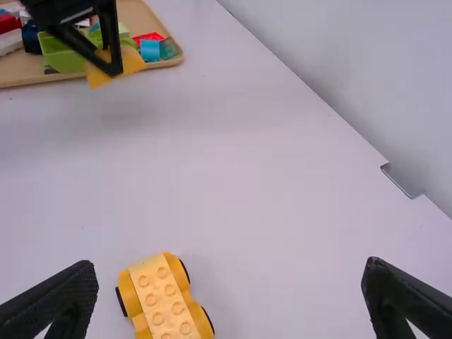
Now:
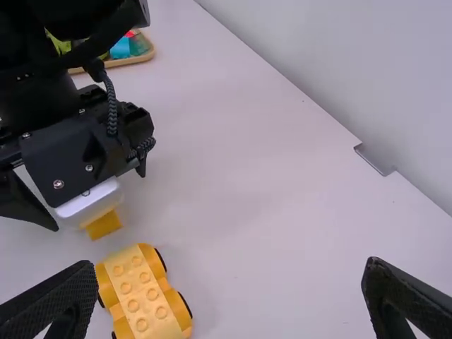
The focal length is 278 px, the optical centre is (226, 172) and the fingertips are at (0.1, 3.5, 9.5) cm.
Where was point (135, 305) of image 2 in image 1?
[160, 318]
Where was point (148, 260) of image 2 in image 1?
[173, 271]
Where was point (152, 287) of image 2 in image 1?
[177, 301]
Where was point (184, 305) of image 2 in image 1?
[207, 320]
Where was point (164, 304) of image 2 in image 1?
[189, 319]
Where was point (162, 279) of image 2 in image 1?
[186, 291]
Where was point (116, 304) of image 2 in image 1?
[140, 314]
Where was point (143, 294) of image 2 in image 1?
[167, 308]
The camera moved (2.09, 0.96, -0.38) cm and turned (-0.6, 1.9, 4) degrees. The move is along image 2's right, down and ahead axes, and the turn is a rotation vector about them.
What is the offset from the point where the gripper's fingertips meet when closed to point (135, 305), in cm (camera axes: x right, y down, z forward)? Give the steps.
Match in image 1: (160, 318)
Lens distortion: small
Corrected for the turn = (160, 318) rotated by (0.6, -1.9, -4) degrees = (161, 320)
Shift in x = 161 - 135 = 26 px
Pixels from centre = 161 - 226 = -65 px
Depth = (focal length * move right - pixels from centre * move ahead) / shift = (278 * 2.09 - (-65) * (-0.38)) / 26 = (581.02 - 24.7) / 26 = 556.32 / 26 = 21.4 cm
Right of the camera = (x - centre x) * depth / focal length = (135 - 226) * 21.4 / 278 = -7.0 cm
Down from the camera = (y - centre y) * depth / focal length = (305 - 172) * 21.4 / 278 = 10.2 cm
From the fingertips = (right, down, depth) - fingertips = (-7.0, 10.2, 21.4) - (0.1, 3.5, 9.5) = (-7.1, 6.7, 11.9) cm
Between the fingers? no
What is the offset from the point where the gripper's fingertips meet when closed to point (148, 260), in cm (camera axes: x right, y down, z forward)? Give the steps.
Match in image 1: (173, 271)
Lens distortion: small
Corrected for the turn = (173, 271) rotated by (0.6, -1.9, -4) degrees = (171, 272)
Shift in x = 171 - 148 = 23 px
Pixels from centre = 171 - 226 = -55 px
Depth = (focal length * move right - pixels from centre * move ahead) / shift = (278 * 2.09 - (-55) * (-0.38)) / 23 = (581.02 - 20.9) / 23 = 560.12 / 23 = 24.4 cm
Right of the camera = (x - centre x) * depth / focal length = (148 - 226) * 24.4 / 278 = -6.8 cm
Down from the camera = (y - centre y) * depth / focal length = (260 - 172) * 24.4 / 278 = 7.7 cm
From the fingertips = (right, down, depth) - fingertips = (-6.8, 7.7, 24.4) - (0.1, 3.5, 9.5) = (-6.9, 4.2, 14.9) cm
Between the fingers? no
